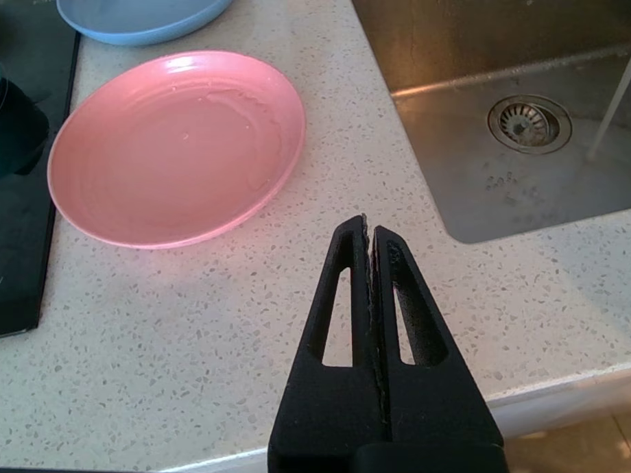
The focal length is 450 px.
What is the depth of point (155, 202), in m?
0.338
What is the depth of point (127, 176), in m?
0.352
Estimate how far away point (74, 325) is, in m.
0.301
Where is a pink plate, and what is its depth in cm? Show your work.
Location: (175, 147)
Endpoints: (56, 205), (298, 96)
Size in pixels = sqrt((298 - 56)**2 + (205 - 96)**2) = 265 px
Actual size ~ 19.8 cm
Depth = focal length * actual size / size in pixels = 450 * 19.8 / 265 = 33.6 cm
